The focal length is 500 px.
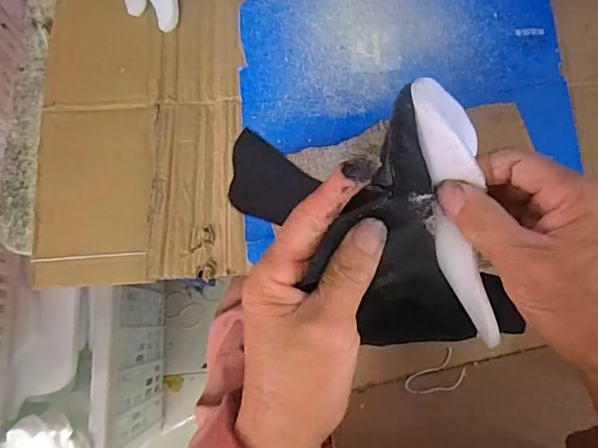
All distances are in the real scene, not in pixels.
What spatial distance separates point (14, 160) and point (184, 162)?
15.1 cm

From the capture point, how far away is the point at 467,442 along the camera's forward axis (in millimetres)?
388

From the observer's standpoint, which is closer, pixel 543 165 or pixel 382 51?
pixel 543 165

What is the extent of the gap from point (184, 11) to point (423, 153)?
33.2 centimetres

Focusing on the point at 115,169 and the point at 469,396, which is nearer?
the point at 469,396

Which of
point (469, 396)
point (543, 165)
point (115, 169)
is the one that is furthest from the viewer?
point (115, 169)

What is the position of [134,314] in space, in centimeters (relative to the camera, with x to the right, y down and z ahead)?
(-26.2, 14.5, 85.6)

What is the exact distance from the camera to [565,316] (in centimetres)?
21.9

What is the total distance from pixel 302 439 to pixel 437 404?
211mm

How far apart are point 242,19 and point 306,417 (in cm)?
36.8

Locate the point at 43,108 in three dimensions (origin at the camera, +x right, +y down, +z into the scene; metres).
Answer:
(-0.228, -0.105, 0.475)

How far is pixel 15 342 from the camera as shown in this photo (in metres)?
0.709

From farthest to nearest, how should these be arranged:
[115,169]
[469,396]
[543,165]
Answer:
[115,169] > [469,396] > [543,165]

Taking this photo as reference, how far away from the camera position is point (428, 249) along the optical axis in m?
0.266

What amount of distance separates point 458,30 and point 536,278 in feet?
1.017

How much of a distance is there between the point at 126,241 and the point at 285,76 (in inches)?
7.83

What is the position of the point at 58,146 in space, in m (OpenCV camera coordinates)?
(-0.210, -0.070, 0.467)

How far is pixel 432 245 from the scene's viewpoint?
26.5 centimetres

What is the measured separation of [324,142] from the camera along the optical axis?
44.2 centimetres

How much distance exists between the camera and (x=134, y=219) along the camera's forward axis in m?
0.444

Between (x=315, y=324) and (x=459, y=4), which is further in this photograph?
(x=459, y=4)

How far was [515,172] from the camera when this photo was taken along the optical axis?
24.4 centimetres

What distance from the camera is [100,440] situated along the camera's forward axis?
673mm
